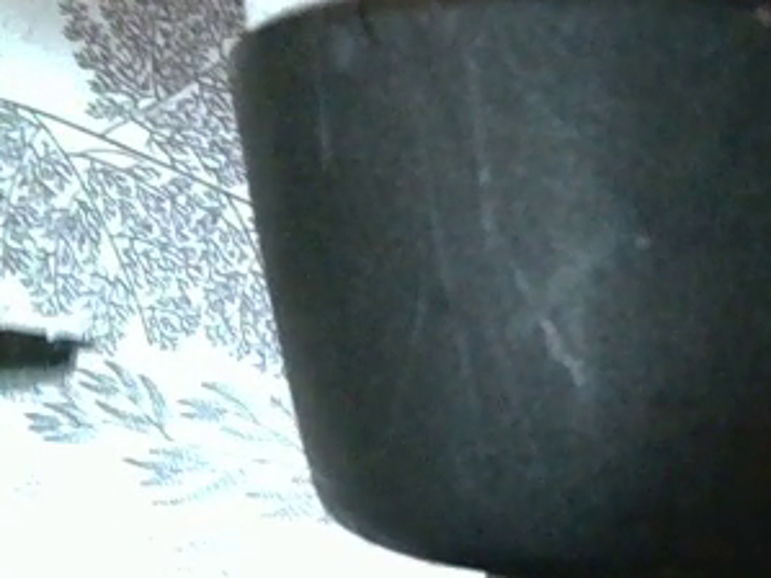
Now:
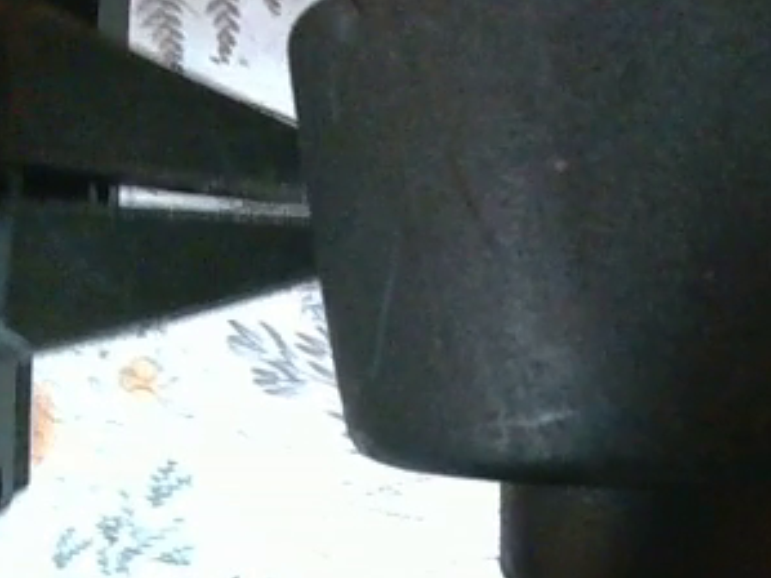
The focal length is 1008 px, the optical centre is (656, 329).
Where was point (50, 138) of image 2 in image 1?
out of view
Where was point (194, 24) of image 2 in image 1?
out of view
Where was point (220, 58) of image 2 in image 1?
out of view
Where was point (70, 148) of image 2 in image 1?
out of view
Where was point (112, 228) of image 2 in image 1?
out of view
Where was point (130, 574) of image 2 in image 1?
out of view
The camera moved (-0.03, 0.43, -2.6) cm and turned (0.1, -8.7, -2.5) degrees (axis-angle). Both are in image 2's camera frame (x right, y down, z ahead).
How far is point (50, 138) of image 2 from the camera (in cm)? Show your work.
Match in image 1: out of view, so can't triangulate
Depth by eye ≈ 13.2 cm
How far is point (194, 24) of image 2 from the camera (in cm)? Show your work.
Match in image 1: out of view, so can't triangulate
Depth by eye ≈ 30.0 cm
